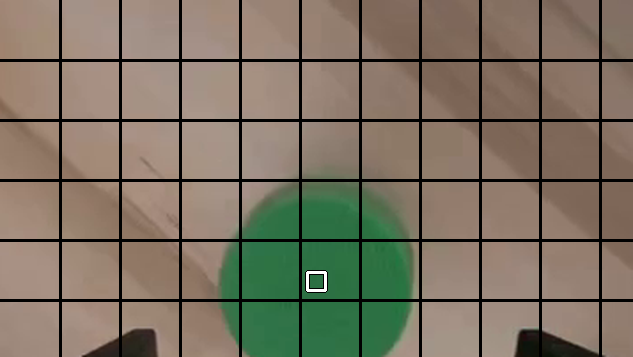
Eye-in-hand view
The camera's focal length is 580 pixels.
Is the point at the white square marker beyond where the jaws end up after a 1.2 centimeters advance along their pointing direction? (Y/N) Y
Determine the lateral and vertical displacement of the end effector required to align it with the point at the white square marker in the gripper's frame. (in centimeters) Roughly 0.5 centimeters to the left and 0.5 centimeters up.
